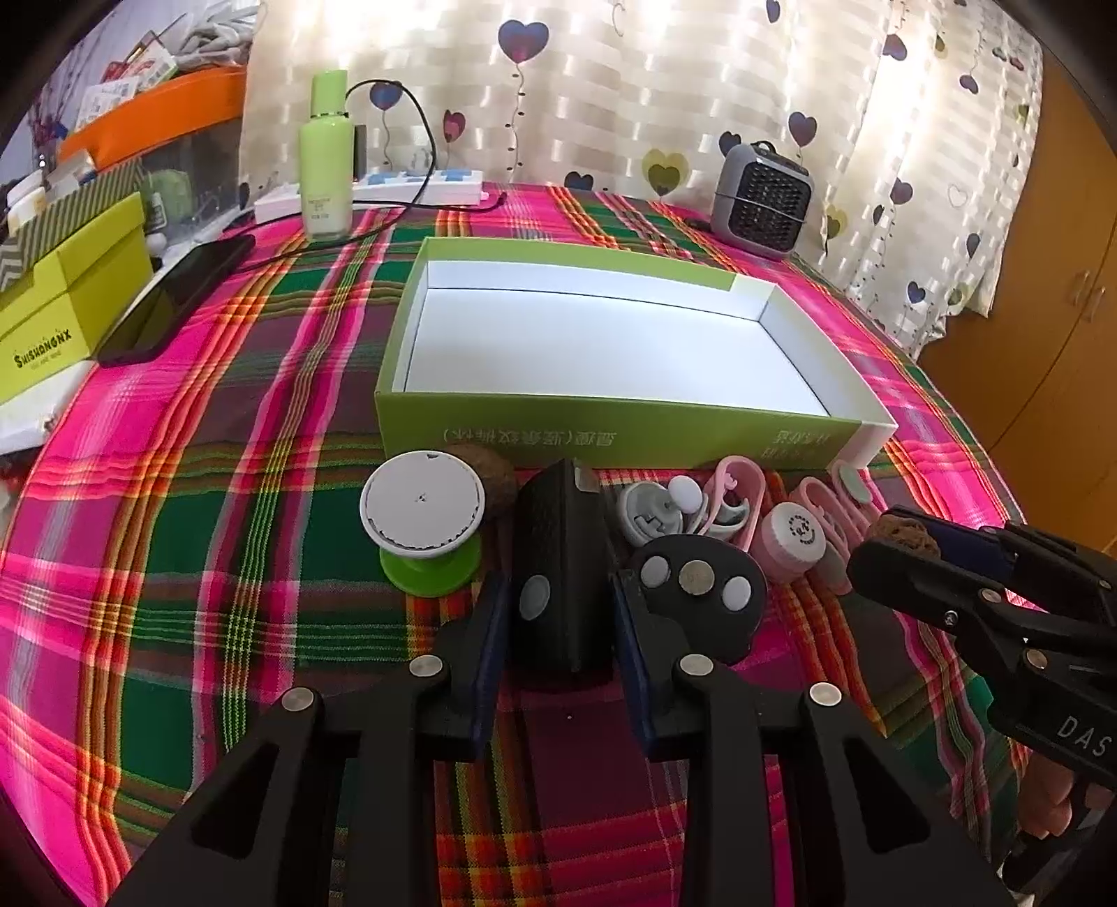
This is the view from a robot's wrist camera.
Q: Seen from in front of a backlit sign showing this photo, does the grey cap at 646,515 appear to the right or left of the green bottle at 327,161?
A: right
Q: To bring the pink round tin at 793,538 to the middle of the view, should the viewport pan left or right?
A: right
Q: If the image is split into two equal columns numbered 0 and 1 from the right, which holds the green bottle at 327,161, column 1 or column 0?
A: column 1
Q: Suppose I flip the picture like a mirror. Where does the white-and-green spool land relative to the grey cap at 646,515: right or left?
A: right
